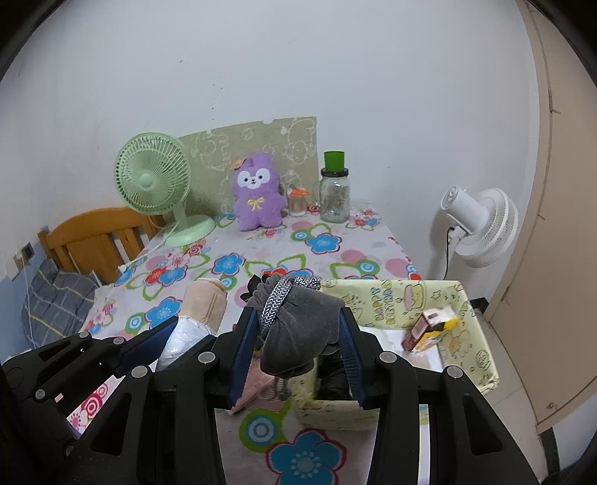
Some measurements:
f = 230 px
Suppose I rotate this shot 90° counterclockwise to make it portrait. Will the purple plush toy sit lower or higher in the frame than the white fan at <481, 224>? lower
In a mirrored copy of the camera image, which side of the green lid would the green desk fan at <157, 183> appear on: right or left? right
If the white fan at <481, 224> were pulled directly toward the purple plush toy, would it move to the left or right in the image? left
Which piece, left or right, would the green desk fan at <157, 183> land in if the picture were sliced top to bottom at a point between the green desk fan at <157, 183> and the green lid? left
